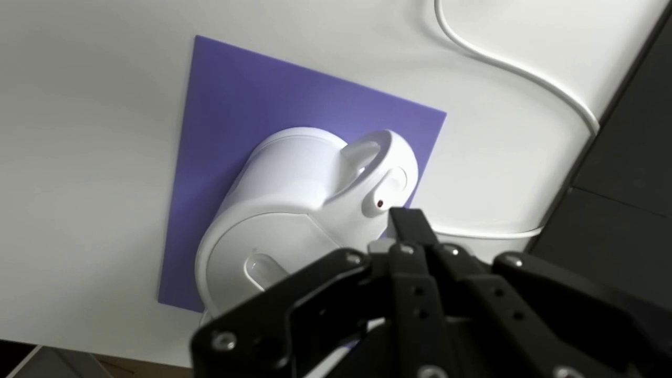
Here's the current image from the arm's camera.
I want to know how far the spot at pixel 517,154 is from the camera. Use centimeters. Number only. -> 40.8
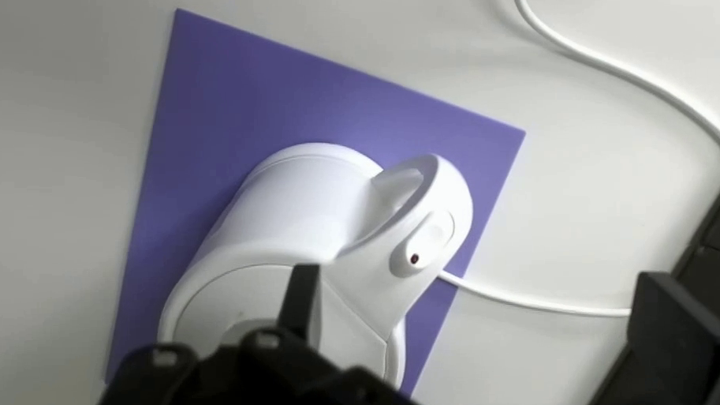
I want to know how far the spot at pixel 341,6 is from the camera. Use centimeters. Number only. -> 39.4
